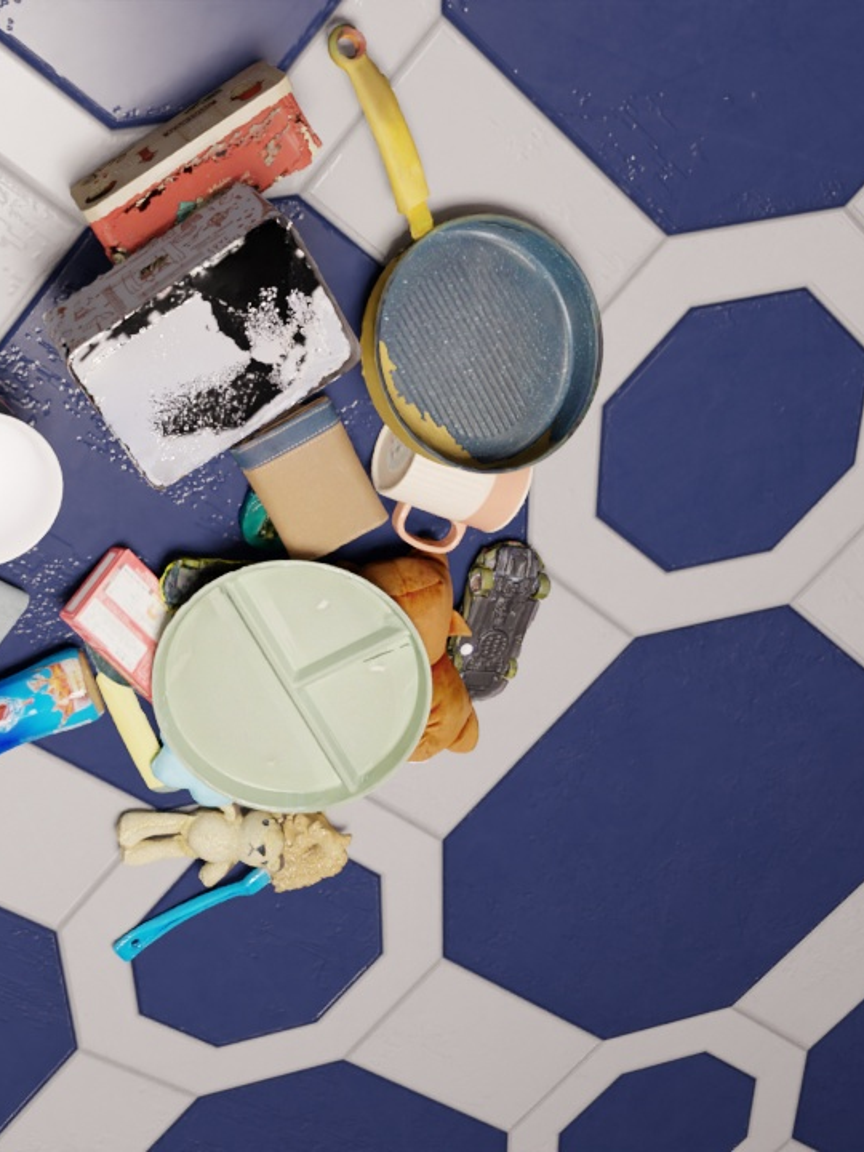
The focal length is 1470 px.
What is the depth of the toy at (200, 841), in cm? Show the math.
Opposite edges: (120, 851), (284, 843)
Real size ~ 15.0 cm
Apparent size = sqrt((284 - 120)**2 + (851 - 843)**2) = 164 px
Distance = focal length * real size / apparent size = 1470 * 15.0 / 164 = 134.5 cm
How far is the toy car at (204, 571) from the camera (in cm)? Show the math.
Opposite edges: (168, 611), (252, 560)
Real size ~ 8.2 cm
Apparent size = sqrt((252 - 168)**2 + (611 - 560)**2) = 98 px
Distance = focal length * real size / apparent size = 1470 * 8.2 / 98 = 123.0 cm
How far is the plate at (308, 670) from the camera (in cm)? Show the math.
Opposite edges: (151, 686), (431, 686)
Real size ~ 23.0 cm
Apparent size = 431 - 151 = 280 px
Distance = focal length * real size / apparent size = 1470 * 23.0 / 280 = 120.8 cm
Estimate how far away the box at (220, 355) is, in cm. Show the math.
Opposite edges: (97, 411), (316, 262)
Real size ~ 18.9 cm
Apparent size = sqrt((316 - 97)**2 + (411 - 262)**2) = 265 px
Distance = focal length * real size / apparent size = 1470 * 18.9 / 265 = 104.8 cm
